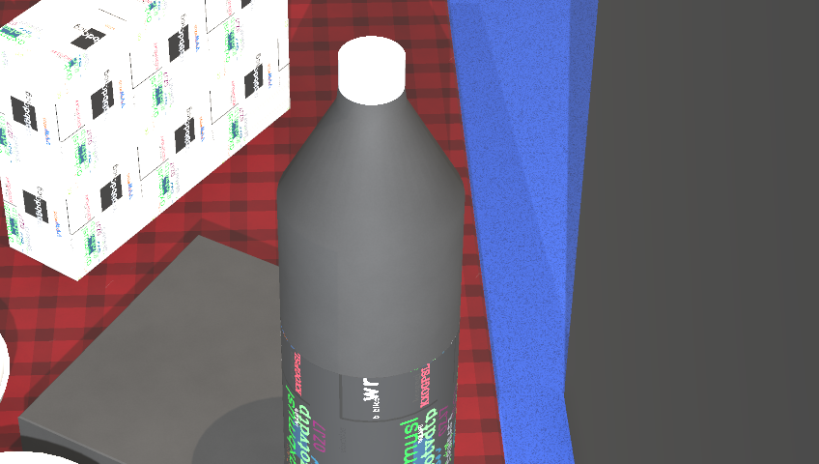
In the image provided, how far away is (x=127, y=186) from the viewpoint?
132.0cm

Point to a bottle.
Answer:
[370, 276]

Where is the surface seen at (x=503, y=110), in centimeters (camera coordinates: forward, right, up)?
(246.1, 10.6, 13.7)

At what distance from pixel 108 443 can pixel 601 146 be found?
2.446ft

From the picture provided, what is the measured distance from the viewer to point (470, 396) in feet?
4.088

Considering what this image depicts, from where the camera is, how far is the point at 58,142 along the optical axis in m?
1.248

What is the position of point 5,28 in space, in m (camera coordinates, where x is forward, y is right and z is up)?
(1.246, -0.231, 0.116)

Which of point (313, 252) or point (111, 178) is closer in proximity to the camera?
point (313, 252)

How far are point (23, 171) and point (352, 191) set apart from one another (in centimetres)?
36.6

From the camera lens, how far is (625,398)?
1.723m

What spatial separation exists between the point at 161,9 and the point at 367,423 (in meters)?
0.339

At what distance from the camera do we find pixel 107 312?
4.248 ft

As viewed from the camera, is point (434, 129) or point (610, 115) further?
point (610, 115)

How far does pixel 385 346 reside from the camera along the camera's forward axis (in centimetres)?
102.2

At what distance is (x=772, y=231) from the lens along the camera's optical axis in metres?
1.183

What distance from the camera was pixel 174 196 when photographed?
1.370m

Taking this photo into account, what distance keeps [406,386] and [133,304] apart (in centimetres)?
26.7

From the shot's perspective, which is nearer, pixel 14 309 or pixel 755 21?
pixel 755 21
